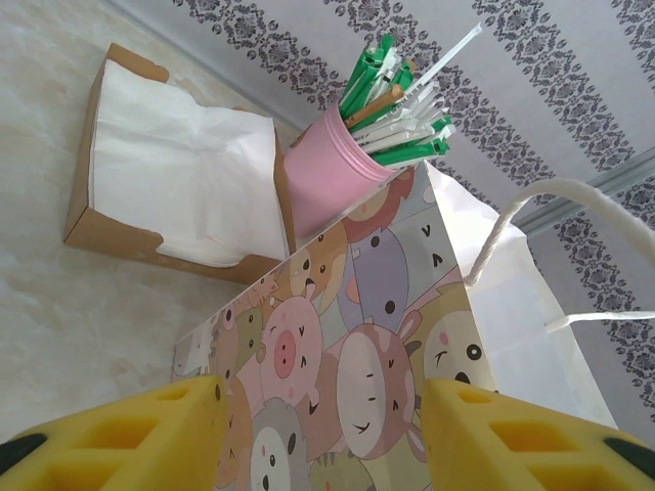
hey which is further back, the bag at (357, 338) or the point at (131, 164)
Answer: The point at (131, 164).
The point at (443, 352) and the point at (72, 261): which of them is farther from the lens?
Answer: The point at (72, 261).
Which is further into the scene, the point at (632, 289) or the point at (205, 394)?
Answer: The point at (632, 289).
am i right that the point at (194, 60) is further from camera than the point at (134, 146)
Answer: Yes.
Could you tell me how far apart the point at (194, 60) and the bag at (357, 338) really are?
Answer: 21.6 in.
What's the spatial distance between the point at (205, 394) and the point at (443, 352)?
Answer: 3.8 in.
Estimate the true distance between the point at (131, 164) and the point at (72, 261).
Answer: 3.9 in.
